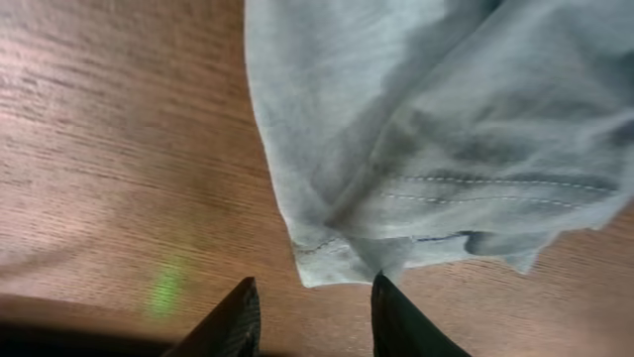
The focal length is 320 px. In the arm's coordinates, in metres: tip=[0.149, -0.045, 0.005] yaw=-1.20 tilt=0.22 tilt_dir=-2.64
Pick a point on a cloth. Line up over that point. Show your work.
Cloth: pixel (443, 105)
Where the gripper would land: (314, 247)
Error right in the image ≈ 0.027 m
Error up in the image ≈ 0.055 m
Image right, in the arm's axes = (cos(yaw), sin(yaw)) = (cos(-1.20), sin(-1.20)) = (0.362, -0.932)
Image up, in the arm's axes = (-sin(yaw), cos(yaw)) = (0.932, 0.362)
Move = error right × image right + error up × image up = 0.027 × (0.362, -0.932) + 0.055 × (0.932, 0.362) = (0.061, -0.005) m
Target = tip + move = (0.149, -0.045) + (0.061, -0.005) = (0.210, -0.050) m
Length of the move = √(0.061² + (-0.005)²) = 0.061 m
Lined up before moving (within 0.02 m)? 0.061 ≥ 0.02, so no
